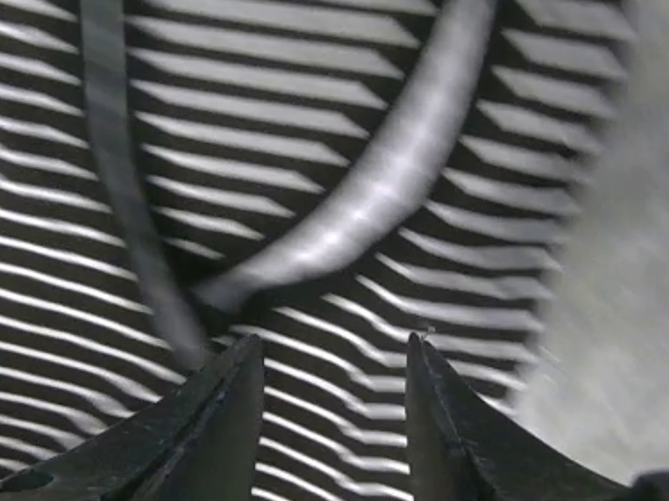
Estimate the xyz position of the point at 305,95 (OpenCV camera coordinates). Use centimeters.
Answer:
(-0.8, -4.5, 20.8)

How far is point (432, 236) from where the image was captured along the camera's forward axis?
20.6 cm

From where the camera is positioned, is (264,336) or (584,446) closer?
(584,446)

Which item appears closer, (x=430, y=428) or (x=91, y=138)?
(x=430, y=428)

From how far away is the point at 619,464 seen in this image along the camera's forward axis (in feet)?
0.68

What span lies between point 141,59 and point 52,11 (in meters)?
0.03

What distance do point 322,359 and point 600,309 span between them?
86 millimetres

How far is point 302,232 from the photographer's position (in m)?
0.22

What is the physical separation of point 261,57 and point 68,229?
8.9 centimetres

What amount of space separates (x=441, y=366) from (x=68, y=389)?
176 mm

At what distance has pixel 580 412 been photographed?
0.21 metres

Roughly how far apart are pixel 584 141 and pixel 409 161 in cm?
4.9

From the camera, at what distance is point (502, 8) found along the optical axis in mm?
188

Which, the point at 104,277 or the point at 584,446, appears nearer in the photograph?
the point at 584,446

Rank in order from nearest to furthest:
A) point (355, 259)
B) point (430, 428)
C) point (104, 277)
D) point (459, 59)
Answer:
point (430, 428)
point (459, 59)
point (355, 259)
point (104, 277)

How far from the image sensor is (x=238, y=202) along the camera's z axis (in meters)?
0.22

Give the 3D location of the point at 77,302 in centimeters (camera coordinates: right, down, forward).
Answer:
(-8.9, 1.8, 24.4)

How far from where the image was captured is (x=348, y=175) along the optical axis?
20.9cm

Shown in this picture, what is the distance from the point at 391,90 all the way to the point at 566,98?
0.158 feet

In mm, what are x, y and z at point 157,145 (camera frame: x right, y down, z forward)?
(-56, -33, 224)

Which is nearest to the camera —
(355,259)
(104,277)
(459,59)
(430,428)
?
(430,428)

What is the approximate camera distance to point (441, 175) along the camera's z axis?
202 mm

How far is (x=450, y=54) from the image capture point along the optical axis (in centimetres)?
19.4
